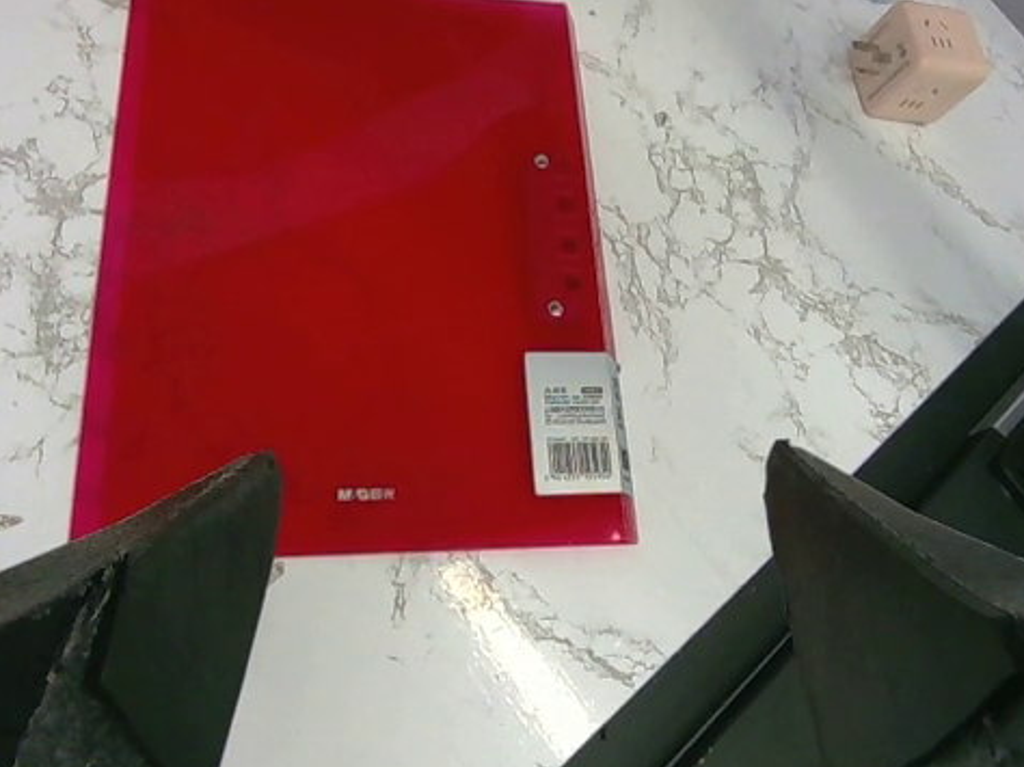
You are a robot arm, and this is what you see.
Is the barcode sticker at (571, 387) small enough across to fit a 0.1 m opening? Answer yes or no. Yes.
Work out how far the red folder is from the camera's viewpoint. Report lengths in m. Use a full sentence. As far as I can tell, the red folder is 0.41 m from the camera.
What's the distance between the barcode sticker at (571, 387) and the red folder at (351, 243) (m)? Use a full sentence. Taking depth into account, the barcode sticker at (571, 387) and the red folder at (351, 243) are 0.13 m apart.
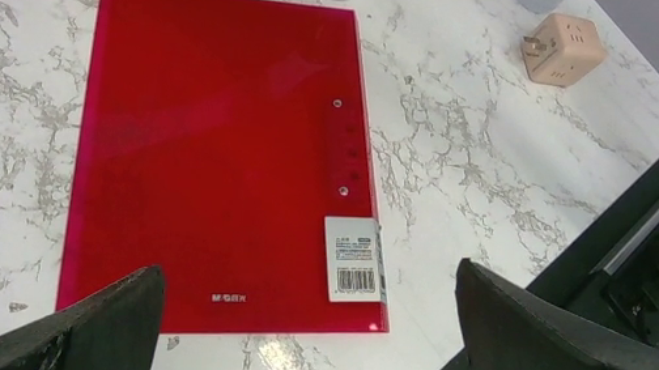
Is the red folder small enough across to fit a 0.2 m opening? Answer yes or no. No.
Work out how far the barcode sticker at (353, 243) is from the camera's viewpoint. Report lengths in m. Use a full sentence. As far as I can tell, the barcode sticker at (353, 243) is 0.42 m from the camera.
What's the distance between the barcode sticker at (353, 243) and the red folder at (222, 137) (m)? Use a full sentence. Taking depth into account, the barcode sticker at (353, 243) and the red folder at (222, 137) are 0.14 m apart.
